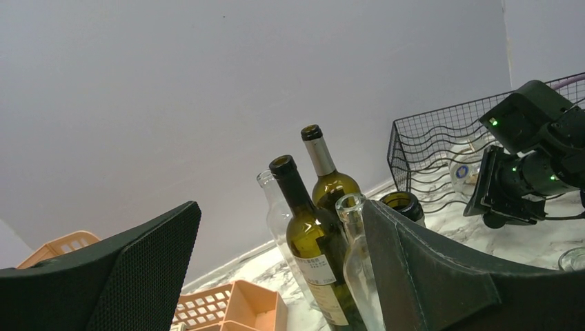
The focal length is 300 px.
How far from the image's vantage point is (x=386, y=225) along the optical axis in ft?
0.38

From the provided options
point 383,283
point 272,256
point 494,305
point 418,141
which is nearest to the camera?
point 494,305

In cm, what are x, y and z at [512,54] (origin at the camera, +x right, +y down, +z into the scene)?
(55.2, -29.2, 75.0)

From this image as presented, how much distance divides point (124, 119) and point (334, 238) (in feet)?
1.55

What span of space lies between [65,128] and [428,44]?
0.78 metres

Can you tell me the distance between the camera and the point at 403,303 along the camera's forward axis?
0.322 feet

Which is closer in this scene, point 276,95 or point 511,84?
point 276,95

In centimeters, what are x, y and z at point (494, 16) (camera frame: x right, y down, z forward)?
(48.4, -36.9, 71.7)

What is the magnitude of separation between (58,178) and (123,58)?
0.27 metres

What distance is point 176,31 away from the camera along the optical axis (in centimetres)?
55.2

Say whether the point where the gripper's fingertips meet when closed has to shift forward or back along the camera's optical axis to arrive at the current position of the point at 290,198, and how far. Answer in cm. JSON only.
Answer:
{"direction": "forward", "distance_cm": 20.1}

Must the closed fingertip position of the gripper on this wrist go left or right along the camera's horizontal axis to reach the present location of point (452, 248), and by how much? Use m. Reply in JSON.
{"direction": "right", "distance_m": 0.052}

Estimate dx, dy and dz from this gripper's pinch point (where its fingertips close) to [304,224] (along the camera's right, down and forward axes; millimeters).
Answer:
(18, 47, 209)

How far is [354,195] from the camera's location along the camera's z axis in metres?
0.28

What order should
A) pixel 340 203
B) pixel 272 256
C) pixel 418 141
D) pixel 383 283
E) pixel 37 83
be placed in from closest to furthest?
pixel 383 283, pixel 340 203, pixel 37 83, pixel 272 256, pixel 418 141

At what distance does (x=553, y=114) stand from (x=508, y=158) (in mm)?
113

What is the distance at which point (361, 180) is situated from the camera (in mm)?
762

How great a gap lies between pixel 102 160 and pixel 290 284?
0.45 metres

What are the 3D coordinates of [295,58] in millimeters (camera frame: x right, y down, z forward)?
(1, -230, 623)

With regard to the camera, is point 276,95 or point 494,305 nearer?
point 494,305

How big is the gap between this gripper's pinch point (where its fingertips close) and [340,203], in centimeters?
14.2

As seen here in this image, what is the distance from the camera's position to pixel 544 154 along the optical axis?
0.33 meters

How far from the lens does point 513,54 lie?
0.75 meters

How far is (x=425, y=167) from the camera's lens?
754 millimetres

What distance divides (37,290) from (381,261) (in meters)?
0.11

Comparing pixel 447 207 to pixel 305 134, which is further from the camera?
pixel 447 207

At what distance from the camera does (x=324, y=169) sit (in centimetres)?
42.1
